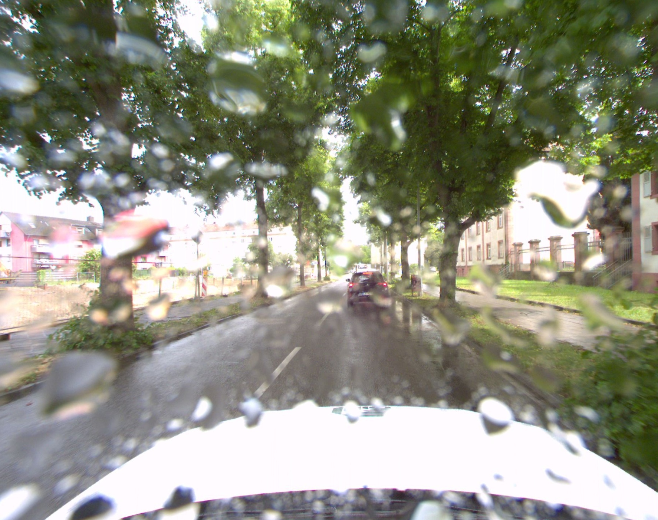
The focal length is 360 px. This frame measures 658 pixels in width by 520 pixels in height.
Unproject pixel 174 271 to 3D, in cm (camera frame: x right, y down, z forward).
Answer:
(-704, 56, 1726)

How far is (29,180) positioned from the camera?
6.92 metres

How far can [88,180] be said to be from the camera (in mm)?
7527

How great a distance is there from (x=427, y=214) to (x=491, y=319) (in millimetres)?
13958

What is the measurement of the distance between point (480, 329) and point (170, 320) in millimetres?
10131

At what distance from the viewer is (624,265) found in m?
20.1

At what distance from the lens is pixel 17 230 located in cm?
7073

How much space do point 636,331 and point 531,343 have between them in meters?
3.49

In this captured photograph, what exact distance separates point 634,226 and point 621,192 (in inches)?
116

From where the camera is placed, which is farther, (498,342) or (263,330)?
(263,330)

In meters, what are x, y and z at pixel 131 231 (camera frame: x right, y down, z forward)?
(-4.30, -0.61, 8.30)

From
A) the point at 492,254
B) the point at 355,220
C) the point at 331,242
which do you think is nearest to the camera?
the point at 492,254

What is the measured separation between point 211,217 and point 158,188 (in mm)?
13026

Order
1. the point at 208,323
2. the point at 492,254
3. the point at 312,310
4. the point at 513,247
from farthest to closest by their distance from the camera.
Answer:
the point at 492,254
the point at 513,247
the point at 312,310
the point at 208,323

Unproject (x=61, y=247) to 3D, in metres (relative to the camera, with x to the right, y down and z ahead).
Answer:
(-52.74, -2.30, 76.12)

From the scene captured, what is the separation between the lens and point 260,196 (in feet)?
65.7

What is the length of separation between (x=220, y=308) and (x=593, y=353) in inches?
597

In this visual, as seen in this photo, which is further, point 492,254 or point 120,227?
point 492,254

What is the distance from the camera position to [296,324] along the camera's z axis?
1128 centimetres

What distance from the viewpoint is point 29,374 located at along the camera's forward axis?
6072 millimetres

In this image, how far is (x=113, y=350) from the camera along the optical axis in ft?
24.9

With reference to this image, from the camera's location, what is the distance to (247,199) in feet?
79.2

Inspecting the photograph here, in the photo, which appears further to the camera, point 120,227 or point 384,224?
point 384,224
